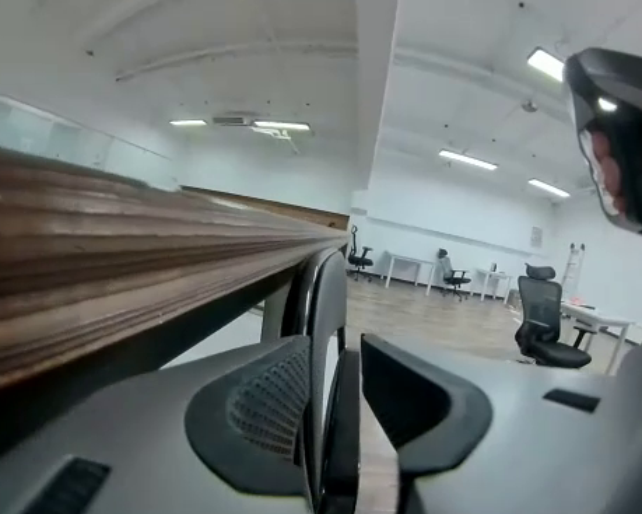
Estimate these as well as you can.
camera distance: the spot at (487, 244) less than the spot at (192, 175)? Reply YES or NO. -> YES
Under 220 cm from the camera, the spot at (244, 133)? Reply YES or NO. -> NO
Tell me which of the spot at (374, 125) and the spot at (217, 186) sits nearer to the lens. -> The spot at (374, 125) is closest.
How much distance lies between the spot at (244, 133) and the spot at (487, 244), point to point (cm)? No need to be exact. -> Close to 730 cm.
farther from camera: the spot at (251, 77) than the spot at (283, 116)? Reply YES or NO. -> NO
What is the distance between the spot at (283, 116) and the spot at (374, 125), measured point to point (cm)? No need to be exact. -> Roughly 325 cm in a straight line.
